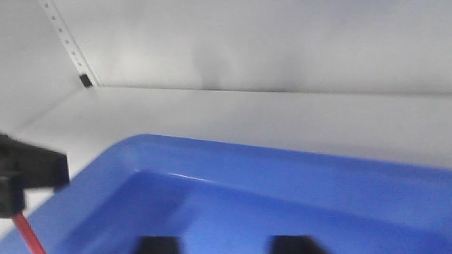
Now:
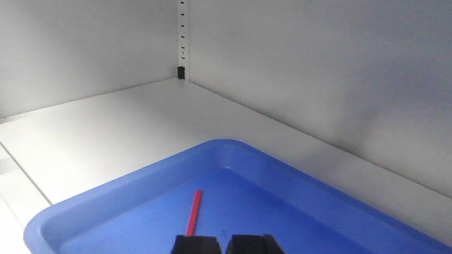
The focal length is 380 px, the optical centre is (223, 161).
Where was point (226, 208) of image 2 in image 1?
[139, 223]
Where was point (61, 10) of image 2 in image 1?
out of view
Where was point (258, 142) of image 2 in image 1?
[175, 124]
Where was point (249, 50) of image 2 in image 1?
[132, 25]
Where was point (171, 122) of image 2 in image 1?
[78, 141]
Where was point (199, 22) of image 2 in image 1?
[73, 17]
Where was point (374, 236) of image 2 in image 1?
[315, 187]
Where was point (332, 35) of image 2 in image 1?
out of view
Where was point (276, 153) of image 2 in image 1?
[197, 128]
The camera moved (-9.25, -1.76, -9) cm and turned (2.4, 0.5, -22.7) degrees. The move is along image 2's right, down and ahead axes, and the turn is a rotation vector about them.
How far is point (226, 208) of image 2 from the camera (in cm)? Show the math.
In image 1: (139, 223)
Lens distortion: small
With the camera's turn undone = (139, 223) rotated by (-2.4, -0.5, 22.7) degrees = (114, 201)
Disparity in x = 114 - 226 = -112 px
Pixels from centre = 114 - 223 = -109 px
Depth = (focal length · move right - pixels from centre · move ahead) / disparity = (380 · (-9.25) - (-109) · (-9)) / (-112) = (-3515 - 981) / (-112) = -4496 / (-112) = 40.1 cm
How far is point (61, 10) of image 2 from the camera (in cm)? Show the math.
In image 1: out of view, so can't triangulate
Depth ≈ 56.8 cm
